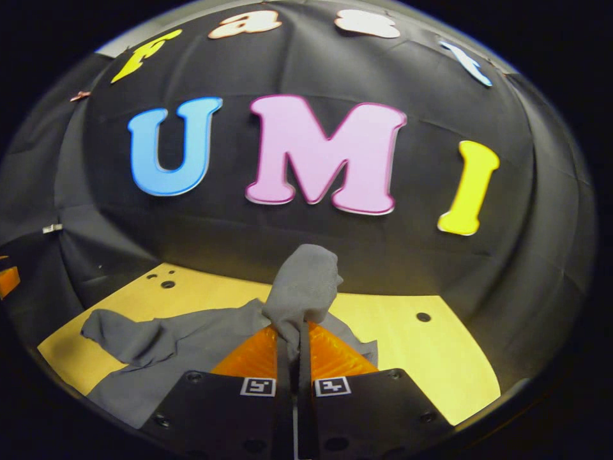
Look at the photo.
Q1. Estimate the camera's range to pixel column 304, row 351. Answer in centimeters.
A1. 9.7 cm

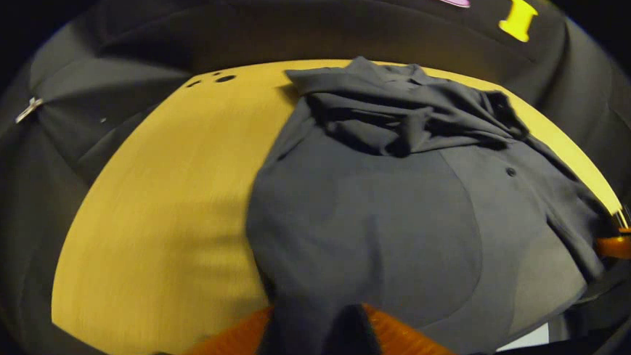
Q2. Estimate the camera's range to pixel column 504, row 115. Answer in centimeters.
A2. 23.4 cm

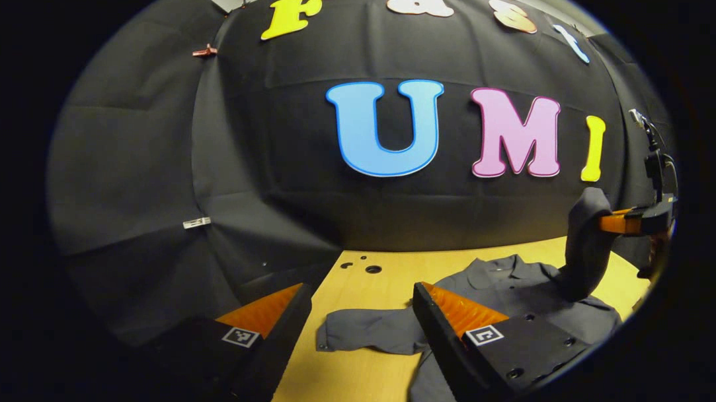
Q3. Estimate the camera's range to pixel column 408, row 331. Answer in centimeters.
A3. 35.4 cm

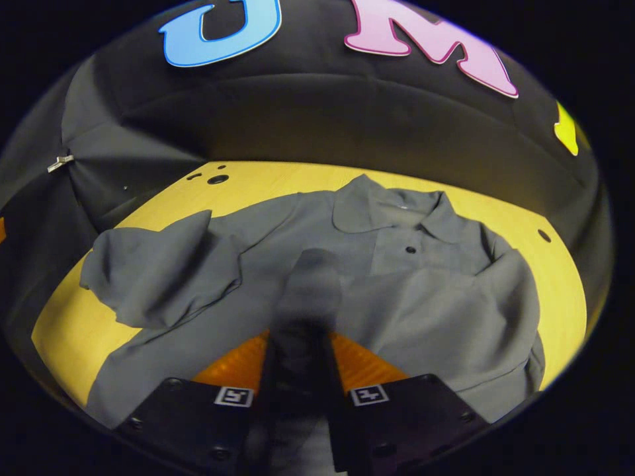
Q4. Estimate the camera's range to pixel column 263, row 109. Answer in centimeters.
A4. 36.8 cm

